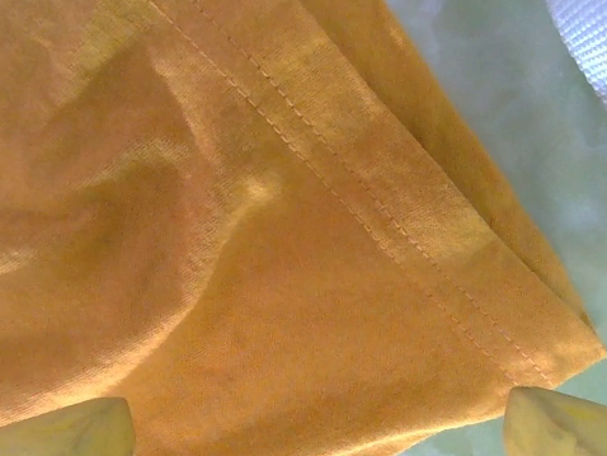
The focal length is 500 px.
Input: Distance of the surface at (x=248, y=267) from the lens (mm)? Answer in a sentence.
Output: The surface at (x=248, y=267) sits 119 millimeters from the camera.
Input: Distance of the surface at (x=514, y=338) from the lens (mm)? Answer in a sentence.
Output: The surface at (x=514, y=338) sits 125 millimeters from the camera.
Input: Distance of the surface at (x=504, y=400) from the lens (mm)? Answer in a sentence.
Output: The surface at (x=504, y=400) sits 129 millimeters from the camera.
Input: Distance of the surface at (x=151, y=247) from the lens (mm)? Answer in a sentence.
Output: The surface at (x=151, y=247) sits 118 millimeters from the camera.
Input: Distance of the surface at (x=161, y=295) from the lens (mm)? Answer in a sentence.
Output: The surface at (x=161, y=295) sits 121 millimeters from the camera.
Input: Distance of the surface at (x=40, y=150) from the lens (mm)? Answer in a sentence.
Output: The surface at (x=40, y=150) sits 113 millimeters from the camera.
